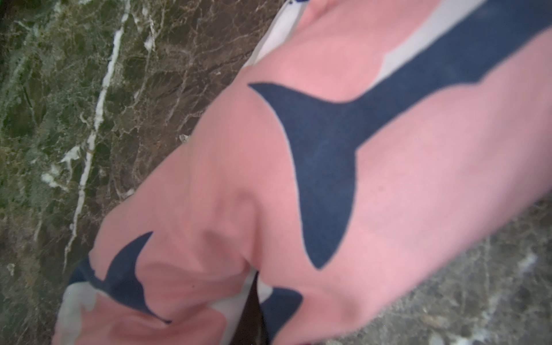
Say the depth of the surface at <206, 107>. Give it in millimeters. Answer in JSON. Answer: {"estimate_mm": 118}
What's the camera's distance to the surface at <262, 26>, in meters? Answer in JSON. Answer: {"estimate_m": 0.110}
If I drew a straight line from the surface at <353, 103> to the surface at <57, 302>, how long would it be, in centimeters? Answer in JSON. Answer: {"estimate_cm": 23.9}
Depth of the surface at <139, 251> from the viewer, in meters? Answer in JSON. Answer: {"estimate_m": 0.098}
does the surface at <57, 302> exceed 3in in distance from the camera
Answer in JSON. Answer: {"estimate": true}
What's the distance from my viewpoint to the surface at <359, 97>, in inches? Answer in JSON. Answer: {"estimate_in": 2.3}
